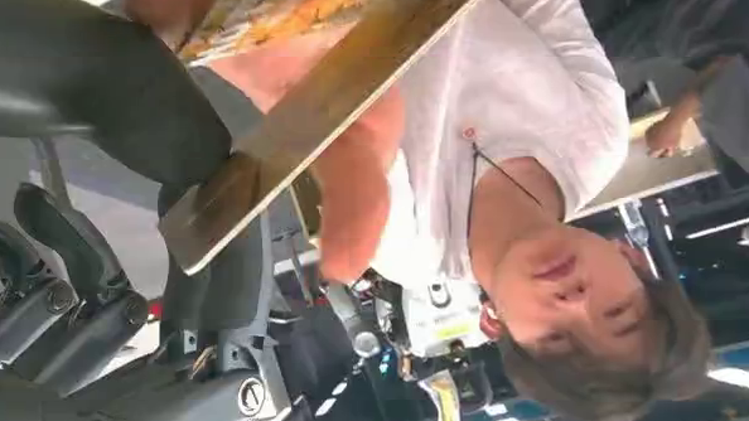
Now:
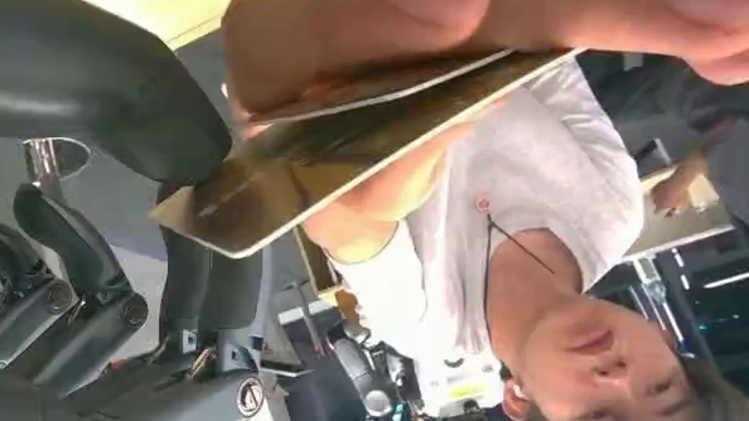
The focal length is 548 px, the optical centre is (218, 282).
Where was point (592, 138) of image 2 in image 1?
[582, 65]
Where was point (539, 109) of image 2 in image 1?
[531, 37]
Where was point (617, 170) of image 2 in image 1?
[604, 97]
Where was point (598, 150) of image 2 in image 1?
[587, 78]
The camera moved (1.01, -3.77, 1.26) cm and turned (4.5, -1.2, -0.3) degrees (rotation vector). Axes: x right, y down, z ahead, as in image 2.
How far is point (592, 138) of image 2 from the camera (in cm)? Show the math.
In image 1: (582, 65)
Lens distortion: small
Corrected for the turn = (582, 65) rotated by (-4.5, 1.2, 0.3) degrees = (589, 113)
Disparity in y = 113 - 138 = -25 px
Pixels from centre = 113 - 282 = -169 px
Depth = (focal length × move down - pixels from centre × move ahead) / disparity = (548 × (-3.77) - (-169) × 1.26) / (-25) = (-2065.96 - (-212.94)) / (-25) = -1853.02 / (-25) = 74.1 cm
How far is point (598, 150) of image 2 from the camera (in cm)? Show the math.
In image 1: (587, 78)
Lens distortion: small
Corrected for the turn = (587, 78) rotated by (-4.5, 1.2, 0.3) degrees = (595, 125)
Disparity in y = 125 - 150 = -25 px
Pixels from centre = 125 - 282 = -157 px
Depth = (focal length × move down - pixels from centre × move ahead) / disparity = (548 × (-3.77) - (-157) × 1.26) / (-25) = (-2065.96 - (-197.82)) / (-25) = -1868.14 / (-25) = 74.7 cm
